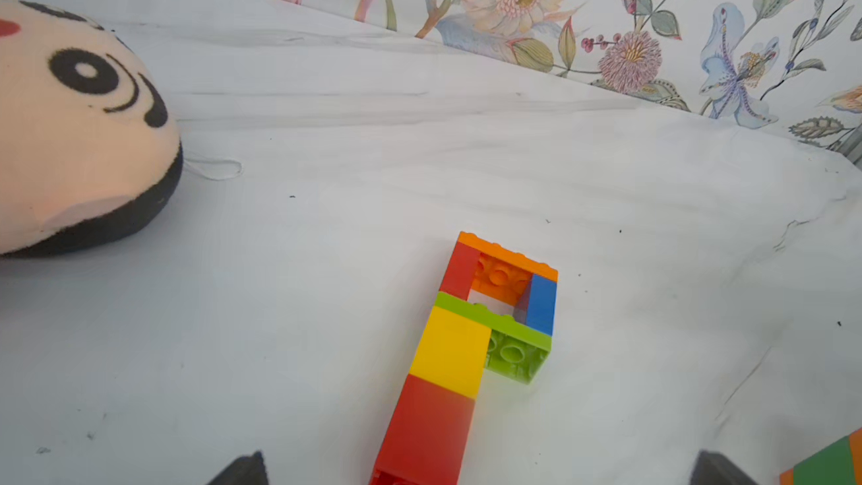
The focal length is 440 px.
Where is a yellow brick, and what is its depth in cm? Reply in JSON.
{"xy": [450, 359], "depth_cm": 19.9}
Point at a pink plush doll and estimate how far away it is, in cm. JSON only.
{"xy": [19, 136], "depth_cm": 16.1}
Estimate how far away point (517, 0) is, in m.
0.550
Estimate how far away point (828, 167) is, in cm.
65.6
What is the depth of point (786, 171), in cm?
59.7
